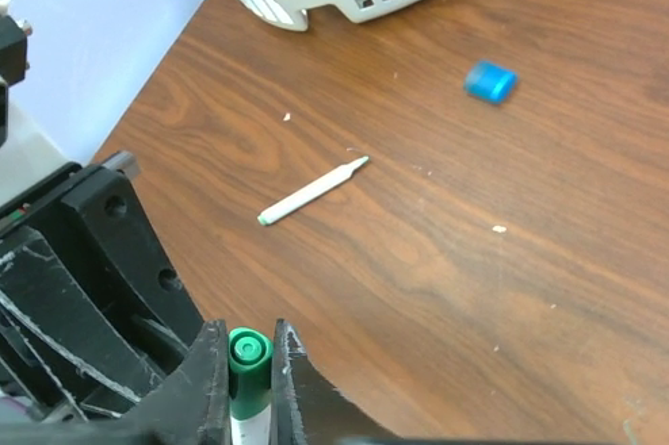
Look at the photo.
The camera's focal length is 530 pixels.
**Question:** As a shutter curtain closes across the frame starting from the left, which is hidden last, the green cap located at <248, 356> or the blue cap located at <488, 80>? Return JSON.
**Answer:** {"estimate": "the blue cap"}

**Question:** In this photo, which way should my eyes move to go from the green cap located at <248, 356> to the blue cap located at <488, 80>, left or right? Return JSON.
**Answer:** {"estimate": "right"}

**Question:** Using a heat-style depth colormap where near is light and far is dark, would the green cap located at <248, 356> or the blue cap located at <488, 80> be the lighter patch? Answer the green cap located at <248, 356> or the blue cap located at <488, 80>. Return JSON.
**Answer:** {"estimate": "the green cap"}

